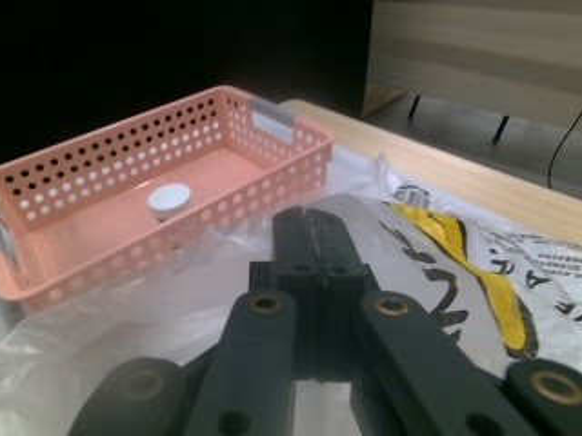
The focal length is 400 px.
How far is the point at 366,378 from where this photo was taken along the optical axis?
0.07 metres

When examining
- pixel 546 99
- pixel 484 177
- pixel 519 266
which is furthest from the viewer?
pixel 546 99

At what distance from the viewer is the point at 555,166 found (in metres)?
1.55

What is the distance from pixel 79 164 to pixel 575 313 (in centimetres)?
46.2

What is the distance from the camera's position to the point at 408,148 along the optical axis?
528 mm

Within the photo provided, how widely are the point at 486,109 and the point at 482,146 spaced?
286 mm

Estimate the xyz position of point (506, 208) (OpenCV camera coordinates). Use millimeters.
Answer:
(222, -10, 419)

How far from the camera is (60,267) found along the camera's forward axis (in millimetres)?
371

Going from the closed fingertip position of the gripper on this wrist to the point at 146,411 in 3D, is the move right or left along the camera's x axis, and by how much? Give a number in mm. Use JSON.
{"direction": "left", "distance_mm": 21}

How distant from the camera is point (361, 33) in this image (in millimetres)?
1298

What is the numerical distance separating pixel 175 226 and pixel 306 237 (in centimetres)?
21.3

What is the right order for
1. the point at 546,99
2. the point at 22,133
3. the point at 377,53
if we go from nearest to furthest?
the point at 22,133 < the point at 546,99 < the point at 377,53

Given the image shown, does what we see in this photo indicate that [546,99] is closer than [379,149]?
No

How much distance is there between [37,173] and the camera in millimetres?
398

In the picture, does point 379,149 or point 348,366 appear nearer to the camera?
point 348,366

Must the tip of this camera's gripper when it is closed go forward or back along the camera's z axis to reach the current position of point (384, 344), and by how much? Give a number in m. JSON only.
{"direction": "back", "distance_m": 0.051}

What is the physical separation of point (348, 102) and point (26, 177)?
117.3 centimetres

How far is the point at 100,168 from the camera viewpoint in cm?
44.0

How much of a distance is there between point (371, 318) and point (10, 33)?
0.85 m

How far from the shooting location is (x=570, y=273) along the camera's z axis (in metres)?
0.28

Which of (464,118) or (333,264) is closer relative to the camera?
(333,264)

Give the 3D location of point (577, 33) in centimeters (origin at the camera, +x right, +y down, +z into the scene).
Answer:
(81.1, -52.5, 116.3)

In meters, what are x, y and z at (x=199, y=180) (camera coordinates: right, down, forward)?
(-0.112, -0.046, 0.478)

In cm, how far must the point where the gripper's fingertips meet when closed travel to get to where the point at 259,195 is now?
22.7

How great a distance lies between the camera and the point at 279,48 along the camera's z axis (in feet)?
3.65

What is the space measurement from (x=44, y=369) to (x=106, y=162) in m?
0.24

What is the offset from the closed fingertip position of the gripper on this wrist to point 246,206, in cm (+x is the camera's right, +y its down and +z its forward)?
(-4.0, -1.6, 22.0)
